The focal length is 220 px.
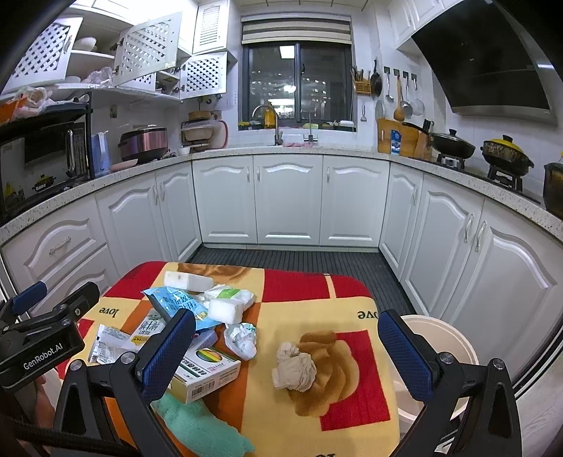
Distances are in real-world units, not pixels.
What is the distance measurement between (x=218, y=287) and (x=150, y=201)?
2.883 ft

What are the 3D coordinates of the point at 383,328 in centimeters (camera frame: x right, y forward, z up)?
(5.3, 10.0, -4.1)

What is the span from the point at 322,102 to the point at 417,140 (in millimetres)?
947

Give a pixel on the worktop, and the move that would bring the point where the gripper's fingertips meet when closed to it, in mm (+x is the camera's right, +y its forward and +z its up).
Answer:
(327,309), offset (76, 235, -68)

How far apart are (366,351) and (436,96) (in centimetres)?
187.7

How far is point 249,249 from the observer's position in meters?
1.665

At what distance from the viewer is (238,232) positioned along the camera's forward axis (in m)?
1.602

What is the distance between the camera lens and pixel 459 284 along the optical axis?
0.608 m

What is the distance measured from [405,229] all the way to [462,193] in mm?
534

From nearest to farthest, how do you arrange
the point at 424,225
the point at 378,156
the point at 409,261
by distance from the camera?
the point at 424,225
the point at 409,261
the point at 378,156

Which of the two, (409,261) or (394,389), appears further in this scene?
(409,261)

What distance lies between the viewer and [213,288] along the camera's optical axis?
0.368 meters

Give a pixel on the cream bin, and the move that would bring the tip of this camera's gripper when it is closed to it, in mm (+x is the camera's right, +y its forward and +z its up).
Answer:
[440, 338], offset (367, 252, -170)

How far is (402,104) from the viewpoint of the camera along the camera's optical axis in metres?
1.238

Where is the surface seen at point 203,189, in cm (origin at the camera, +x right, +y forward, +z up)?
(-57.8, 145.4, 43.9)

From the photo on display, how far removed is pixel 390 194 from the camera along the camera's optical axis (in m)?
1.296

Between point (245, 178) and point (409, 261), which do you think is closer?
point (409, 261)

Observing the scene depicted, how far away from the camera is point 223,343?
30.0 centimetres

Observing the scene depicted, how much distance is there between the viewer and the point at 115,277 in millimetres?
716

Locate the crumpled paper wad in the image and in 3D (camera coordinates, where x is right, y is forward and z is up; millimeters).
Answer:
(293, 367), at (13, 226, -137)
